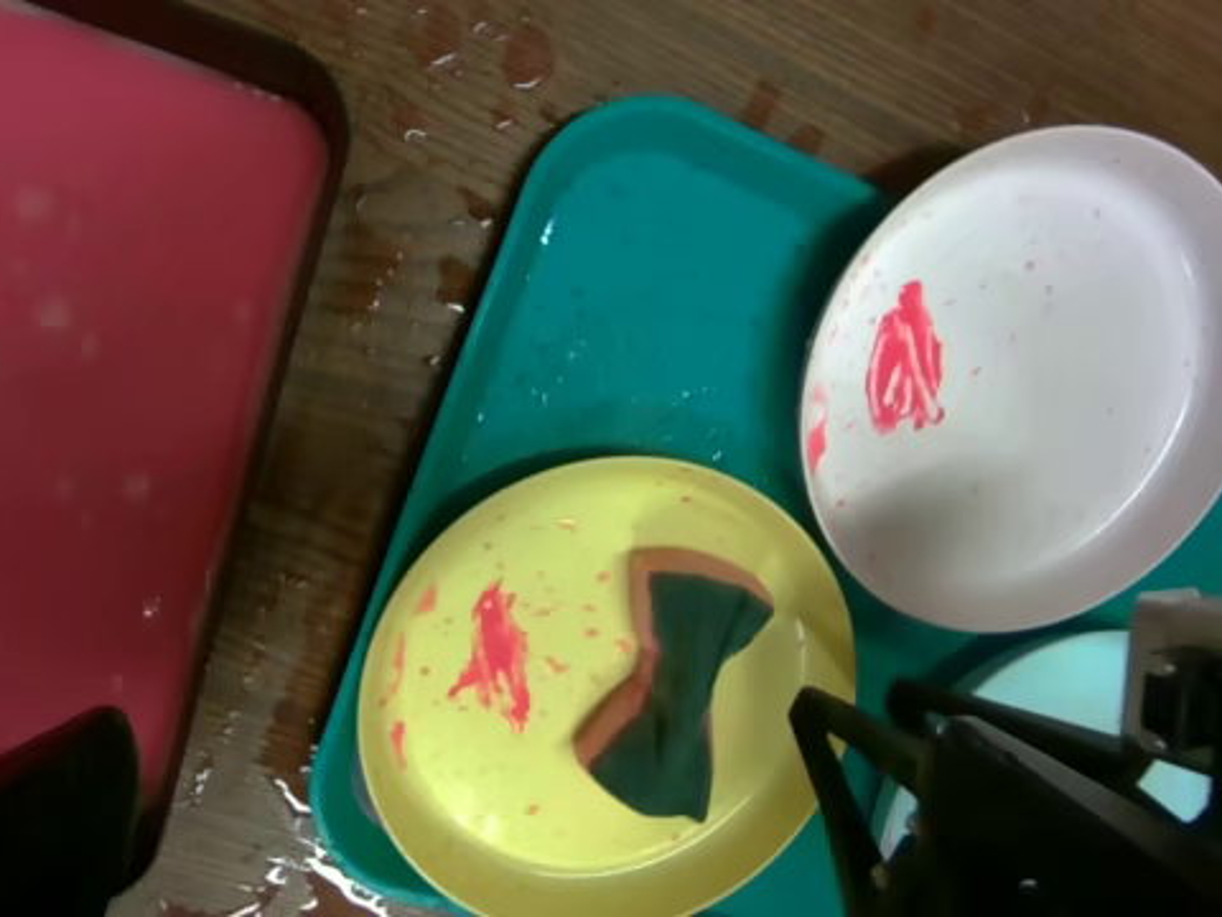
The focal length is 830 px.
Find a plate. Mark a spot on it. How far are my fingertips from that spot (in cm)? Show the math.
Where the fingertips would meet: pixel (525, 753), depth ≈ 9.5 cm
Plate: pixel (505, 645), depth ≈ 30.9 cm
Forward = object depth − fingertip depth = 30.9 − 9.5 = 21.4 cm
Right of the fingertips ≈ -1.0 cm
Down from the fingertips ≈ 3.5 cm
Straight-line distance = √(forward² + right² + down²) = √(21.4² + (-1.0)² + 3.5²) = 21.7 cm
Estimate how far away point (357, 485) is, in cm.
29.4
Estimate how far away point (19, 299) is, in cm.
26.1
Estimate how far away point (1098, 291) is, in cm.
31.2
